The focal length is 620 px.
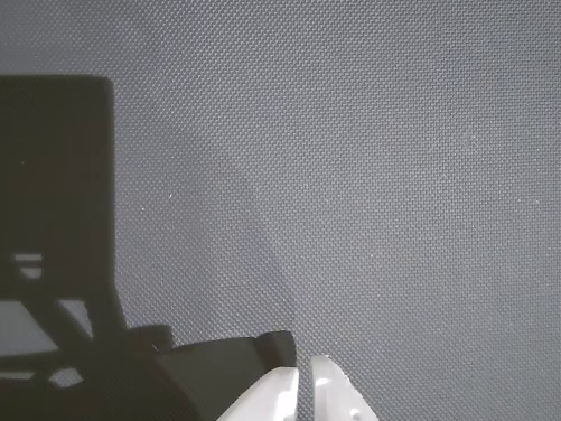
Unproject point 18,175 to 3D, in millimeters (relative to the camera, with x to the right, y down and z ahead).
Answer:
(-61, -8, 129)

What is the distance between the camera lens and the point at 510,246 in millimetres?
130

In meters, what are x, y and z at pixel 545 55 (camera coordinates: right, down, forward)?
(0.061, -0.036, 0.127)

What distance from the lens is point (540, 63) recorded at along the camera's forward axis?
0.128 metres

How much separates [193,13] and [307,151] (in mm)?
40

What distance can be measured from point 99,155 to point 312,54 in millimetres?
51

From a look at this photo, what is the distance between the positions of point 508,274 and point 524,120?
0.035m

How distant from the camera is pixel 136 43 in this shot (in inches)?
5.07

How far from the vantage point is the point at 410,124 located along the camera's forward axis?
0.129 meters

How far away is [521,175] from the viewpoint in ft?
0.424

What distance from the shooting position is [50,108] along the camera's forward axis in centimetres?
12.9

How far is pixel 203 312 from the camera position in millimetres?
130

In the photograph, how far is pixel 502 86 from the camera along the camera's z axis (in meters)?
0.128

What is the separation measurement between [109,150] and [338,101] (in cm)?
5.1

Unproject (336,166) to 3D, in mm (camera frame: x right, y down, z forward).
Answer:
(12, -9, 129)

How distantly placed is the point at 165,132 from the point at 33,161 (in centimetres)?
3.3

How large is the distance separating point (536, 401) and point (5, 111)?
0.476 ft

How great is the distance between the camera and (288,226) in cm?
13.0
